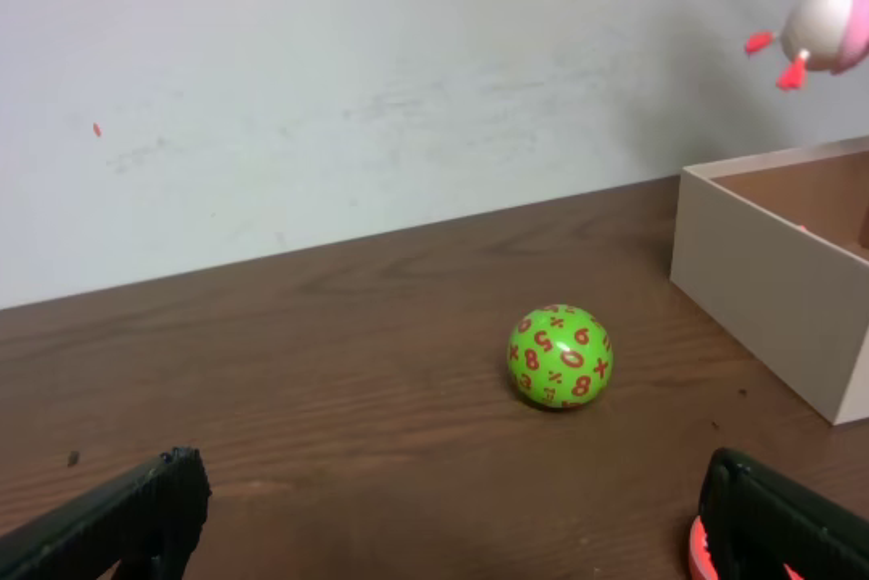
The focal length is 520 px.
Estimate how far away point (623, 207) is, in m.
0.606
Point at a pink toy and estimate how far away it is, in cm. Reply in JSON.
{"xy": [836, 31], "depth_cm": 30.2}
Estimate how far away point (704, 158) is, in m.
0.655
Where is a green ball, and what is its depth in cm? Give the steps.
Pixel: (560, 347)
Endpoints: (507, 356), (612, 356)
Size in the image = 612 − 507 = 105 px
True size ≈ 6.3 cm
Depth = focal length × true size ÷ size in the image = 520 × 6.3 ÷ 105 = 31.2 cm
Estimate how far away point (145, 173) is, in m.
0.534
